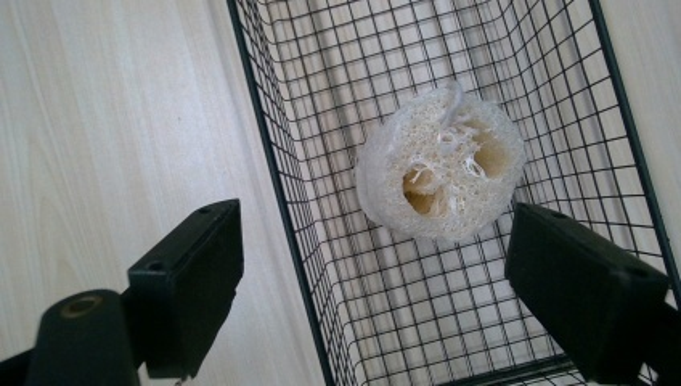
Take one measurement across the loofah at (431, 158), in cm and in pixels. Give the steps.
True span ≈ 6.0 cm
Edge pixels: (393, 113), (486, 224)
Span in the image = √((486 - 393)² + (224 - 113)²) = 145 px
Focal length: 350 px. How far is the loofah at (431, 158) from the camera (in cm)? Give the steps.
Distance from the camera = focal length × true span / span in the image = 350 × 6.0 / 145 = 14.5 cm
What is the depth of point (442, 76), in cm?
22.1
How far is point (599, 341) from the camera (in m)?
0.066
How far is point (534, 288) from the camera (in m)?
0.087
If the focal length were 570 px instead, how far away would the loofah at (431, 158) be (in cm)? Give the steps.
Distance from the camera = focal length × true span / span in the image = 570 × 6.0 / 145 = 23.6 cm
